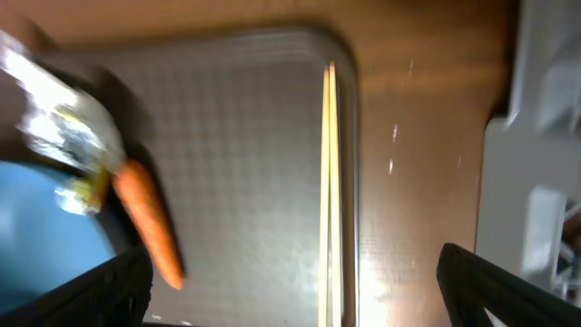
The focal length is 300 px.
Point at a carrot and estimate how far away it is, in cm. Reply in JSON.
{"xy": [149, 222], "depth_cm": 26.9}
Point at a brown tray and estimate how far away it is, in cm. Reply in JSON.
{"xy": [245, 136], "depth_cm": 26.1}
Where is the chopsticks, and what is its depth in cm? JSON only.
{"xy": [331, 182], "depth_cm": 25.5}
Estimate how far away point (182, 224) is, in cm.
29.1
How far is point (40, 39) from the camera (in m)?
0.277
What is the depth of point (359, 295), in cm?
27.6
